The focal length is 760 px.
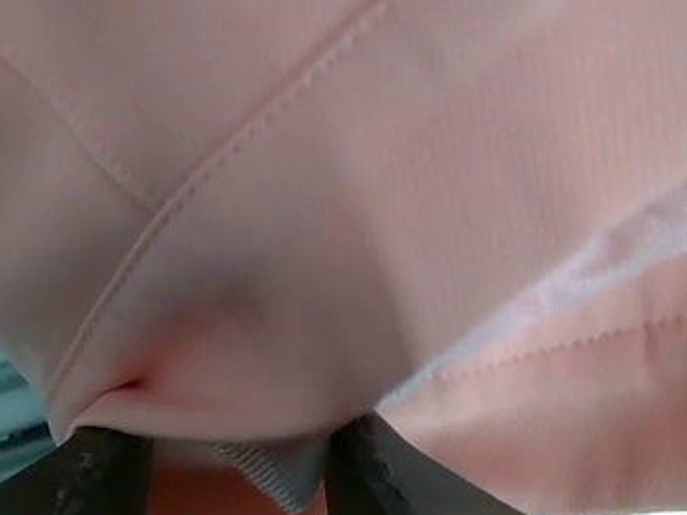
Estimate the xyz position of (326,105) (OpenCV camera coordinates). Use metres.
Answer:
(-0.003, -0.021, 0.109)

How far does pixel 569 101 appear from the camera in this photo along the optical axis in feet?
0.388

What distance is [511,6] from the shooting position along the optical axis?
0.112 m

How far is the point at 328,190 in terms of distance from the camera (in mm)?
111

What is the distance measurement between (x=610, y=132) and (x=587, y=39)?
0.014 meters

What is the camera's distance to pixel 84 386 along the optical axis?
0.402ft

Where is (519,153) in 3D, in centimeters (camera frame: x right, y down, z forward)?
(2.5, -1.5, 11.8)

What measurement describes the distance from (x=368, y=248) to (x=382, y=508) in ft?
0.133

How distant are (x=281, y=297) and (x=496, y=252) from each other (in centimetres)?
3.4

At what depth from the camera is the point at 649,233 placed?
0.143m

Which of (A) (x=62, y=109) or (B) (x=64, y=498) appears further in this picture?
(A) (x=62, y=109)

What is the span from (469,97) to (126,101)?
0.050m

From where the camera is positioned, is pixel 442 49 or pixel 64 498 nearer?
pixel 64 498

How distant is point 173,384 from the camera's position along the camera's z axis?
12.1 centimetres

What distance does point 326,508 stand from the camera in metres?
0.146

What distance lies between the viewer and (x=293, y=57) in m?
0.107

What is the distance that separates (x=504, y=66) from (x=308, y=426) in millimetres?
63

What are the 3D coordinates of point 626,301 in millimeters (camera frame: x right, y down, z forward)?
(56, 9, 161)

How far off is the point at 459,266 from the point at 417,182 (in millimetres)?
15

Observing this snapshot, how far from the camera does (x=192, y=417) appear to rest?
0.117 metres

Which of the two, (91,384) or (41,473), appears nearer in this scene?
(41,473)
